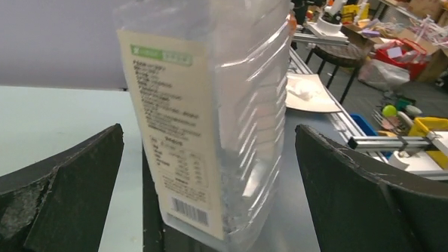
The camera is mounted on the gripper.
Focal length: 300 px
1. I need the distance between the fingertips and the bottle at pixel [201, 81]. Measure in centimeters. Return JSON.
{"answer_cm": 3.1}
